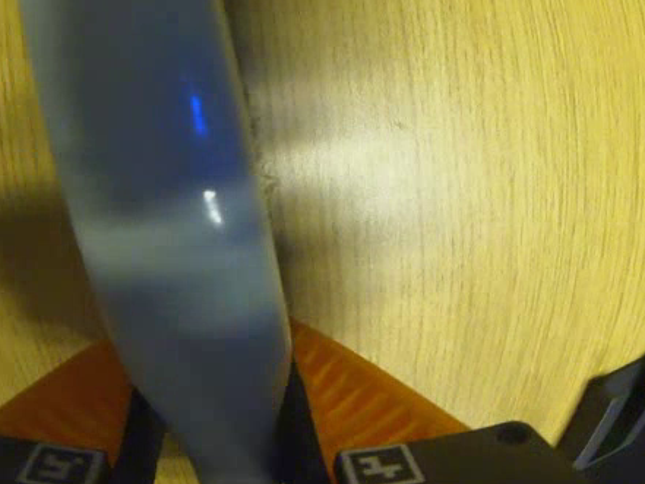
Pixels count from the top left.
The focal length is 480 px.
less depth (the small broom at (144, 111) vs the point at (531, 274)) ... small broom at (144, 111)
less depth (the point at (537, 299) vs the point at (266, 130)) ... point at (266, 130)
less depth (the point at (255, 363) vs the point at (62, 294)) ... point at (255, 363)
less depth (the point at (92, 157) vs the point at (588, 76)) ... point at (92, 157)
